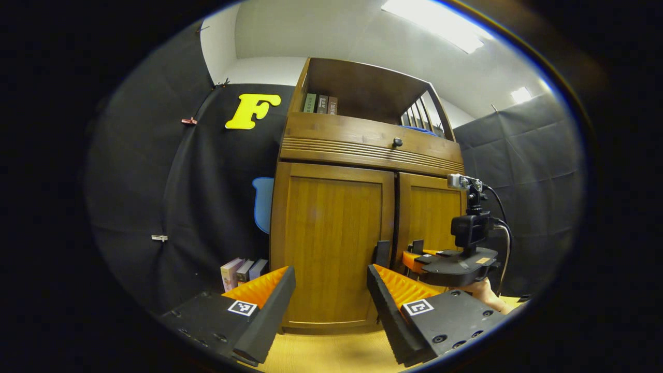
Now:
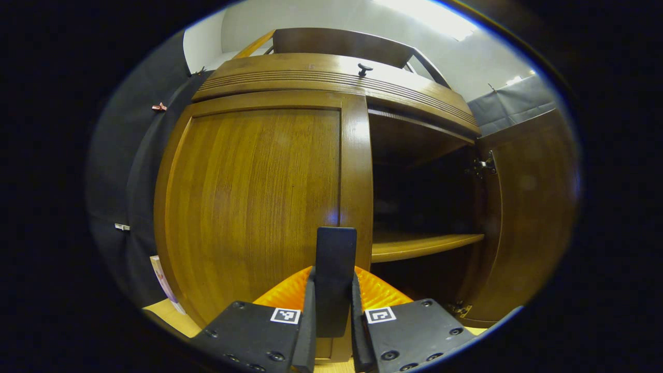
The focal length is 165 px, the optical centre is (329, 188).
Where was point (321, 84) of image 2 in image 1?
[371, 159]
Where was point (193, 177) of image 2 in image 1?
[306, 218]
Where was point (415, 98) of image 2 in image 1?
[423, 162]
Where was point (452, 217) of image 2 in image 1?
hidden
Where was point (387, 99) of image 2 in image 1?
[406, 168]
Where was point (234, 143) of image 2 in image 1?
[330, 200]
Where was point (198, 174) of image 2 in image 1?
[310, 216]
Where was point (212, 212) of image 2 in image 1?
[321, 236]
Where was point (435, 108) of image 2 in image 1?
[434, 167]
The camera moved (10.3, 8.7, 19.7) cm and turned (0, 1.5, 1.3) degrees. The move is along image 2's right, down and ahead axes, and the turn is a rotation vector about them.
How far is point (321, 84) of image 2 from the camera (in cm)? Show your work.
Same point in image 1: (371, 159)
Lens distortion: too large to triangulate
Depth ≈ 19.4 cm
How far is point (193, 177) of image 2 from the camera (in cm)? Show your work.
Same point in image 1: (306, 218)
Lens distortion: too large to triangulate
Depth ≈ 14.6 cm
